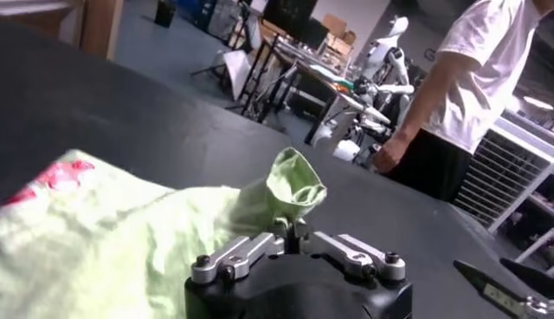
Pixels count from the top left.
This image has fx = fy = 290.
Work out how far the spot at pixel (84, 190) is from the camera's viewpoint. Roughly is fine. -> 0.23 m
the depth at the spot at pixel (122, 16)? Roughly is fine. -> 3.85 m
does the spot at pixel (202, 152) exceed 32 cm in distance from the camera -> yes
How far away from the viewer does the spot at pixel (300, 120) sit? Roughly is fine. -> 3.82 m
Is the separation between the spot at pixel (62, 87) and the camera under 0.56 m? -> yes
